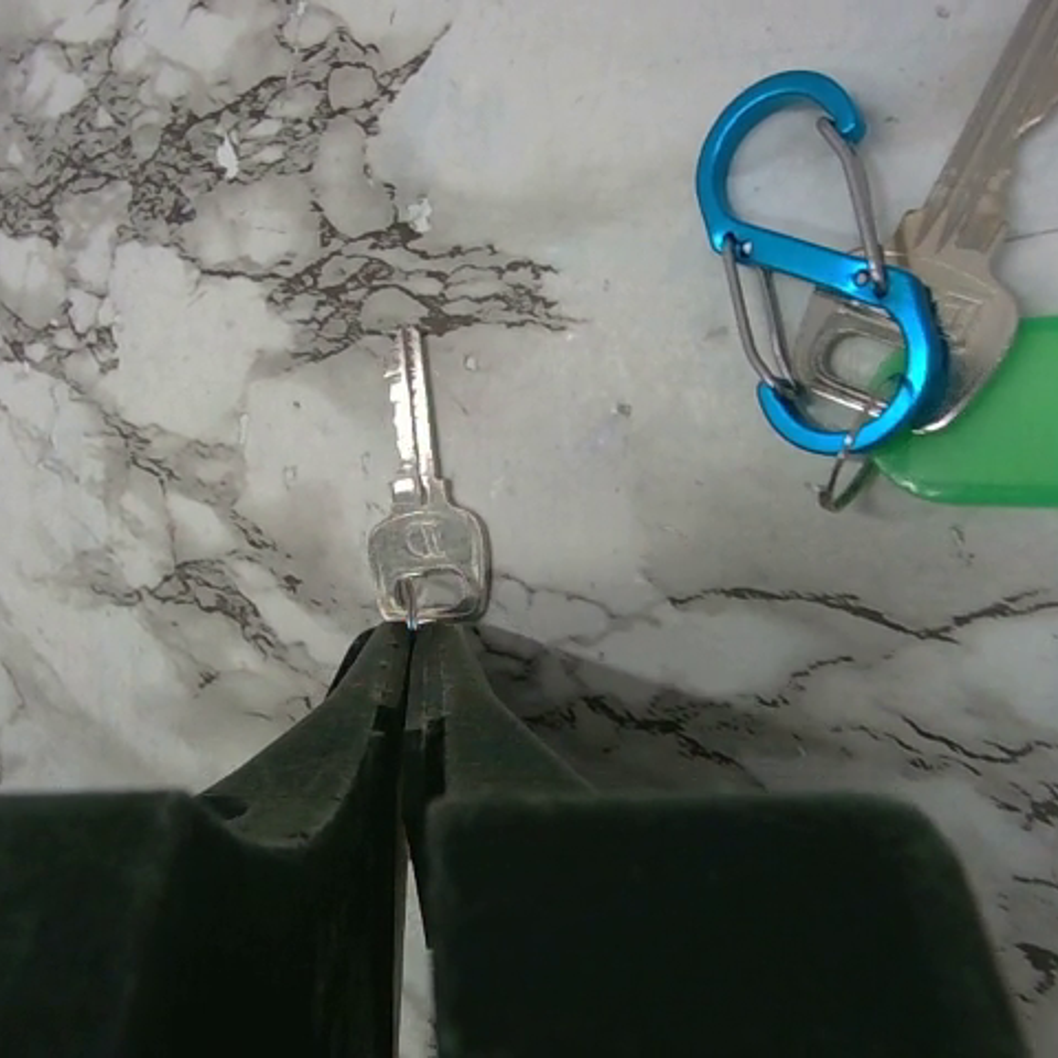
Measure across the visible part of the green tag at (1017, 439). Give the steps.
Actual span ≈ 2.0 cm
Edges: (1017, 333), (1017, 505)
Span in pixels = 505 - 333 = 172 px
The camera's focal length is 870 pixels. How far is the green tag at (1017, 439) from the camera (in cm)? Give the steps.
Distance = focal length * actual span / span in pixels = 870 * 2.0 / 172 = 10.1 cm
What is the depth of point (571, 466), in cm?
13.8
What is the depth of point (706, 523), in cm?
12.6
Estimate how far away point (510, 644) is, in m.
0.15
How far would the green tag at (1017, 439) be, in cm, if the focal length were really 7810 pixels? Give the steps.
Distance = focal length * actual span / span in pixels = 7810 * 2.0 / 172 = 90.8 cm
